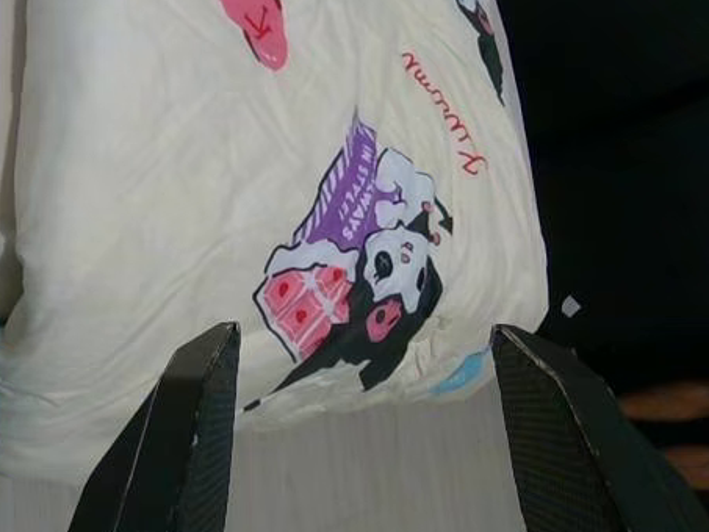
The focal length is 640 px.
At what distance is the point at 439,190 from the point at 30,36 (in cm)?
34.9

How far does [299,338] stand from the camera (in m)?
0.400

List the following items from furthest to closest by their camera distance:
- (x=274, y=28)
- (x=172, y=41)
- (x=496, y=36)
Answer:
1. (x=496, y=36)
2. (x=274, y=28)
3. (x=172, y=41)

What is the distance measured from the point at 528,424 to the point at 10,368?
264 mm

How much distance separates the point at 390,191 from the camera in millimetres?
484

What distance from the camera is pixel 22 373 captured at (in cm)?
28.4

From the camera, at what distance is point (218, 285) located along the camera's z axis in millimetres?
337

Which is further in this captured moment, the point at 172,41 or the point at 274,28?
the point at 274,28

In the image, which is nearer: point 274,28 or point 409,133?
point 274,28

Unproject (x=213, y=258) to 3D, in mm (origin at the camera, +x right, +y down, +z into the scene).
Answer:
(-76, -4, 330)

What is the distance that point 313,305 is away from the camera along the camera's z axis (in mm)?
405

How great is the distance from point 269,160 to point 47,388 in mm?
179

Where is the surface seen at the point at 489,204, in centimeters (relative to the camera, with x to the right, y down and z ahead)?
(13.1, -6.2, 62.8)

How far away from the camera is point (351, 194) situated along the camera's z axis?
43.5 cm

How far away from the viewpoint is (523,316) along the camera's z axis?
66.2 cm

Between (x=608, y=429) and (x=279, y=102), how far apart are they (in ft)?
1.148

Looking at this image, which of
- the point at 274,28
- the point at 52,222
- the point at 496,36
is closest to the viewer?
the point at 52,222

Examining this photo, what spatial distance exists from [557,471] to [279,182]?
0.313 m

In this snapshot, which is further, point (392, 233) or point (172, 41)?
point (392, 233)

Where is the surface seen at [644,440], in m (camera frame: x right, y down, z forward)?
(0.037, 0.022, 0.083)

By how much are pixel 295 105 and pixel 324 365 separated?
7.09 inches

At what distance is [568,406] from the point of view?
86mm

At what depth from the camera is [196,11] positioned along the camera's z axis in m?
0.352
